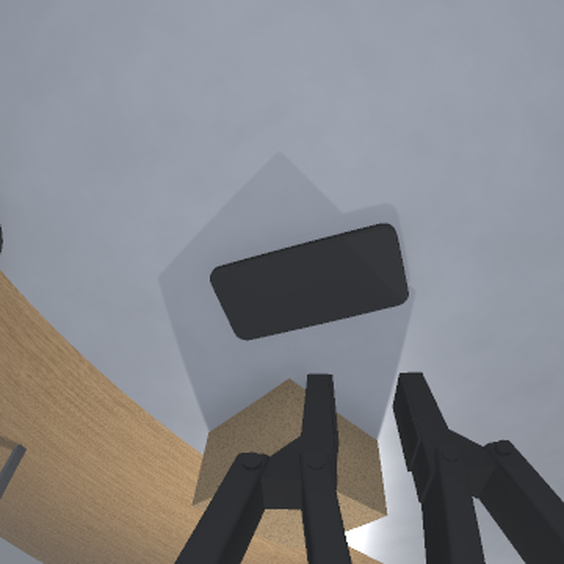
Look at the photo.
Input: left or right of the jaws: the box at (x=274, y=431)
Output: left
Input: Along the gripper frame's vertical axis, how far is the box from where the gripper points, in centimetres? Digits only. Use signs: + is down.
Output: 18.8
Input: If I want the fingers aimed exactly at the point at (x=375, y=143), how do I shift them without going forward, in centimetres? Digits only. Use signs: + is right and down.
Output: (3.3, -4.5)
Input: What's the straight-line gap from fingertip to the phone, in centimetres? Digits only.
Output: 20.2
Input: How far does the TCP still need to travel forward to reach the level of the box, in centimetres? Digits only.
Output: 14.2
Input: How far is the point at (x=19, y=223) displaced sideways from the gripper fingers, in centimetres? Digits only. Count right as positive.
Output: -28.3
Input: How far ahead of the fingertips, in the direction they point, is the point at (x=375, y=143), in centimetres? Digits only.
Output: 19.5
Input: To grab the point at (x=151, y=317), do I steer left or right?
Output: left
